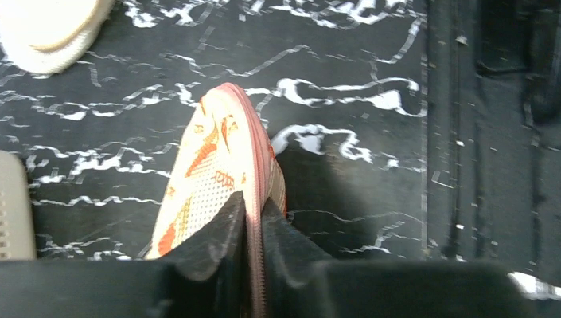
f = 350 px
> The spot at (522, 160) or the spot at (251, 198), farther from camera?
the spot at (522, 160)
> what is distance of the spot at (40, 115) to the camera
roughly 37.1 centimetres
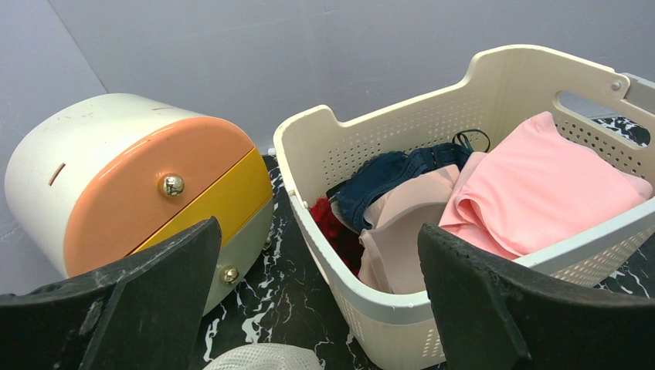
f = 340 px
> The spot at (159, 206) or the spot at (256, 174), farther from camera?
the spot at (256, 174)
> what is distance of the spot at (405, 29) to the camera
roughly 52.5 centimetres
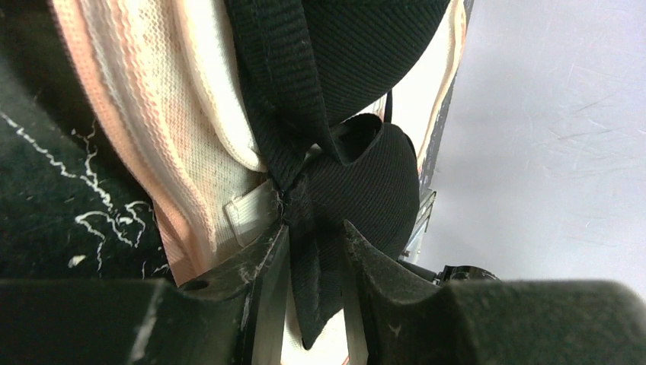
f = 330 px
> The spot at (416, 272) or the spot at (224, 21), farther from camera?
the spot at (416, 272)
> what is distance of the spot at (449, 66) to the camera
roughly 34.8 centimetres
